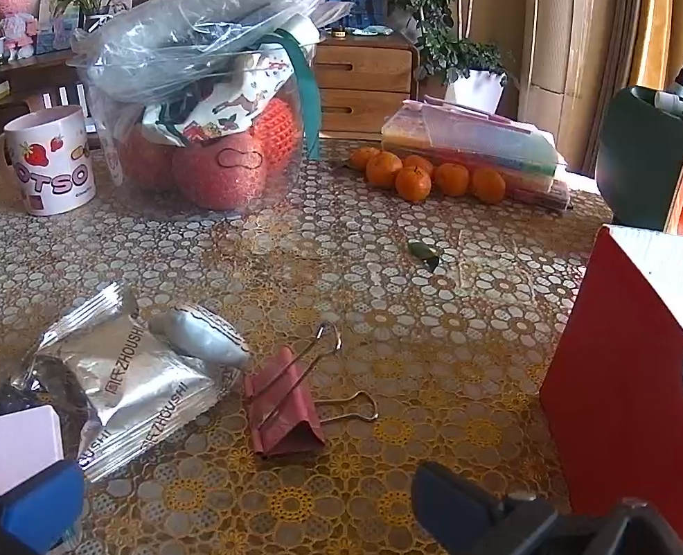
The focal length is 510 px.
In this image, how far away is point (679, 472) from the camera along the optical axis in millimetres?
145

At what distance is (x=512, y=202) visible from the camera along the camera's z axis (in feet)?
1.669

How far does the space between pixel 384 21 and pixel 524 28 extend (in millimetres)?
498

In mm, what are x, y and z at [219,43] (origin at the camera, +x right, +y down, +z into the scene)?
(-93, -200, 396)

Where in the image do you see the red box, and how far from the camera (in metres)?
[677, 441], 0.150 metres

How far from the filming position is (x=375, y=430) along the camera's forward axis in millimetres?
254

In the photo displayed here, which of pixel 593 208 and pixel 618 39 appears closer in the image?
pixel 593 208

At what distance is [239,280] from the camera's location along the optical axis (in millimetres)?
362

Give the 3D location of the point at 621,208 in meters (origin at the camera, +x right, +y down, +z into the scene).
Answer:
(0.268, -0.072, 0.437)

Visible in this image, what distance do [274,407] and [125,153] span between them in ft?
0.999

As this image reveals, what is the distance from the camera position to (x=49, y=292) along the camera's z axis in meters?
0.340

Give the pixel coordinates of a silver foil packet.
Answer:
[130,385]

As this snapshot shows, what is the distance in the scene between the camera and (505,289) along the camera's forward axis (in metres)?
0.372

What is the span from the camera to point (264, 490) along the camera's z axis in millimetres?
219

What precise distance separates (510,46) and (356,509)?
183.0 centimetres

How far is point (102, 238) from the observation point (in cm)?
40.8

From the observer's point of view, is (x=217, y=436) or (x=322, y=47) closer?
(x=217, y=436)

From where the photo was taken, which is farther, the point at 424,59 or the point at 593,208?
the point at 424,59

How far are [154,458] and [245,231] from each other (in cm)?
23.3

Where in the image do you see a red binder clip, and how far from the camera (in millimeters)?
[286, 409], 233 millimeters
